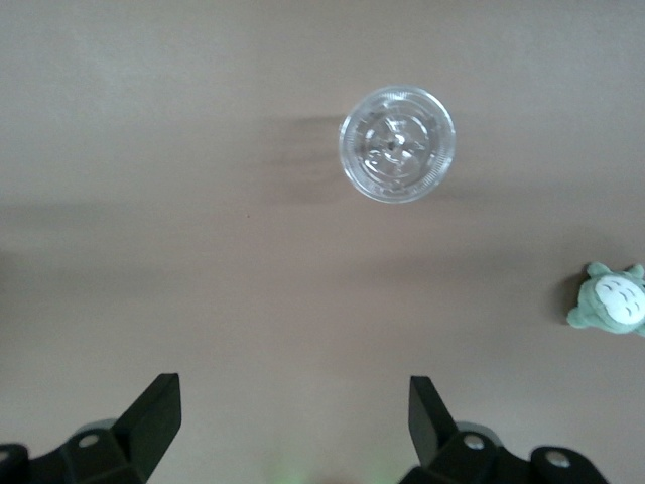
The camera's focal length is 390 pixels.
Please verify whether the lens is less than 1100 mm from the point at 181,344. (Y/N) Y
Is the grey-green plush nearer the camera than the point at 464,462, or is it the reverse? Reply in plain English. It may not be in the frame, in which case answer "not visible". Should be the point at 464,462.
